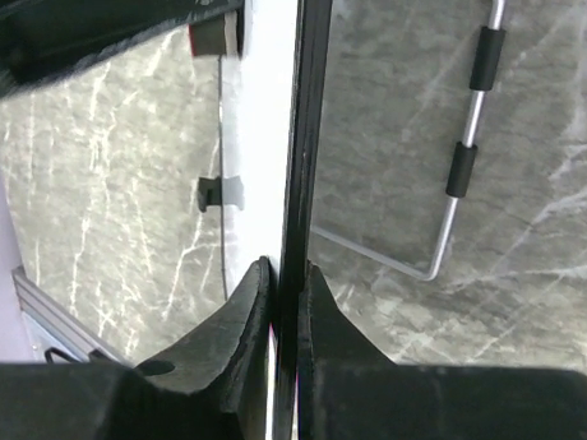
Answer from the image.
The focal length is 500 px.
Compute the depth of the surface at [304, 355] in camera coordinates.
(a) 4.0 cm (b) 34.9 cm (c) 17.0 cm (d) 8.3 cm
d

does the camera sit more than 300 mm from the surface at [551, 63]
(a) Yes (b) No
b

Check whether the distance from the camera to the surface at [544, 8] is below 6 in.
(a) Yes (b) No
b

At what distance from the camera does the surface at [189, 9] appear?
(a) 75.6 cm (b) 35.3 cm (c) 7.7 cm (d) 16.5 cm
d

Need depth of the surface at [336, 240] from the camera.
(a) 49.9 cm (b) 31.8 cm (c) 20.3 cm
b

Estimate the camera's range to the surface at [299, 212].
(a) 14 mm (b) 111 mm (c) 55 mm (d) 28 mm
b

